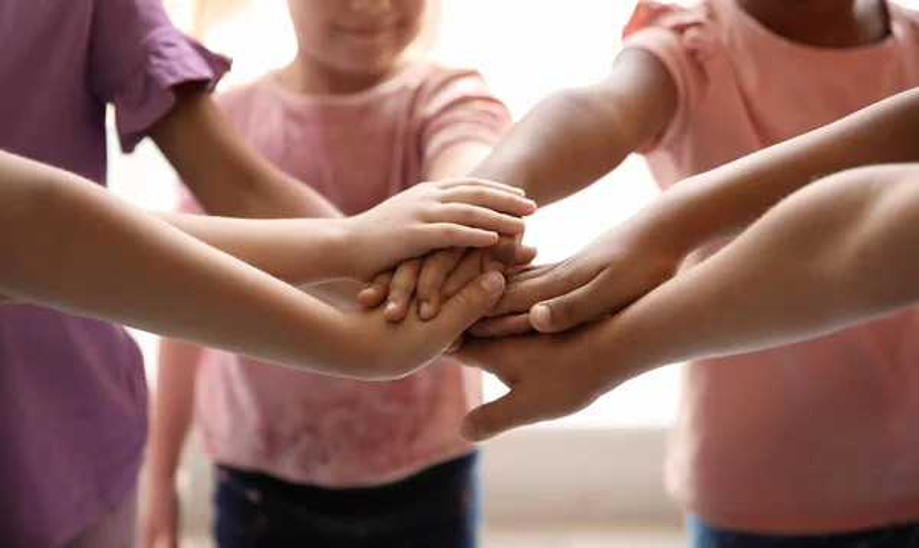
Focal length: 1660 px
camera-to-pink t-shirt at column 354, row 182 distance (m) = 1.6
camera-to-point column 340, row 362 distance (m) = 1.3
point column 297, row 152 or point column 106, row 75 in front = point column 106, row 75
point column 691, row 158 range from camera (m) = 1.5
